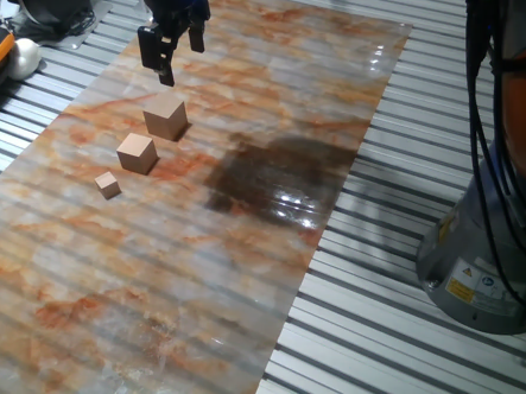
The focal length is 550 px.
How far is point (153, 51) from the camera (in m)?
0.736
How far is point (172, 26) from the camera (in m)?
0.754
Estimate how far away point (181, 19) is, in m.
0.752
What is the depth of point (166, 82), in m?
0.793
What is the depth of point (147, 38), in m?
0.727
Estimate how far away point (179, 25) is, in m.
0.754
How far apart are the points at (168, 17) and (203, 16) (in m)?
0.106
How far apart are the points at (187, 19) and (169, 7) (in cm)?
6.3
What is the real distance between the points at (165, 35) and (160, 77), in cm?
6.2
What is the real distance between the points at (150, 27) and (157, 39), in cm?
1.8
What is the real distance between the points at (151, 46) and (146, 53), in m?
0.021
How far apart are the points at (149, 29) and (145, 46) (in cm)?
2.6
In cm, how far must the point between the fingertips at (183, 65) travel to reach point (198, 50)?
4.3
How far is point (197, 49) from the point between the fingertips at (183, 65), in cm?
4.3
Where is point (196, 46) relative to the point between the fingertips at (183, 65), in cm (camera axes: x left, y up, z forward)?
-1.8, 3.4, 2.0
